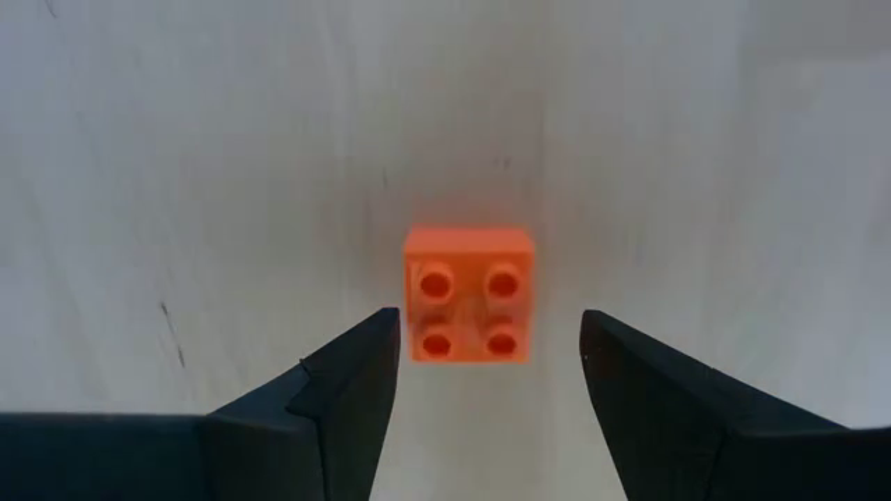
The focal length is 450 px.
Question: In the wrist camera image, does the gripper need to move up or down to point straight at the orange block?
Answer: up

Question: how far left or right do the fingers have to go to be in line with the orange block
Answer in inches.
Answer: left: 0.2 inches

